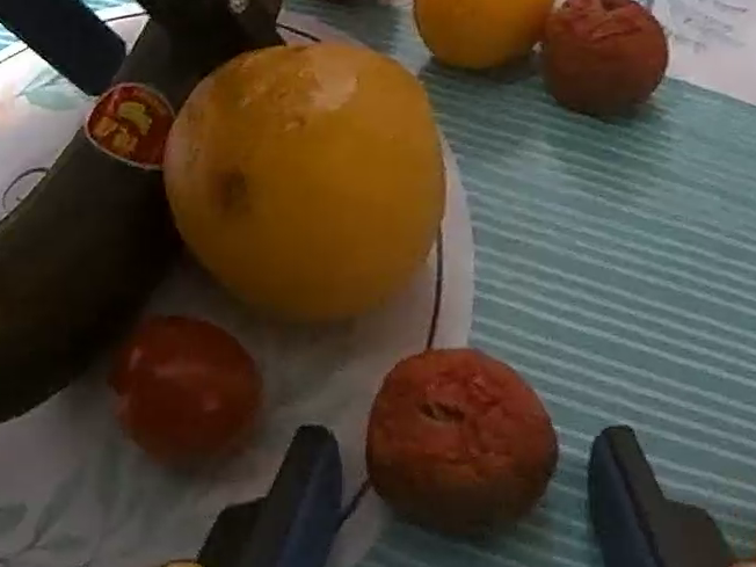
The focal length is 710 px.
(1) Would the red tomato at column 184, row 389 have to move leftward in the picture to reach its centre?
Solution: no
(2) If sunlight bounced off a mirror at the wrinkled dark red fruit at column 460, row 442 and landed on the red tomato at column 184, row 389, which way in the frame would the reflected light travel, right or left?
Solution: left
